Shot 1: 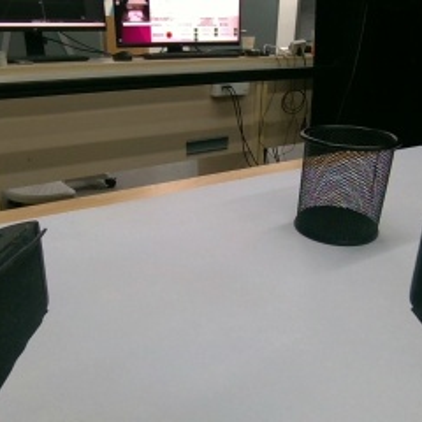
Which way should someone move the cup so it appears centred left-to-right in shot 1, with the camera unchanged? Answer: left
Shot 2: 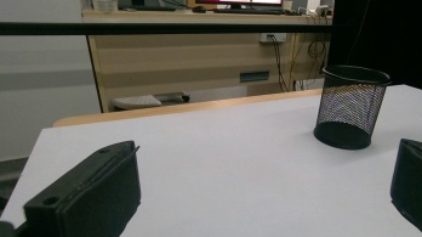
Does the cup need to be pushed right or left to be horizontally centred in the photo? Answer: left
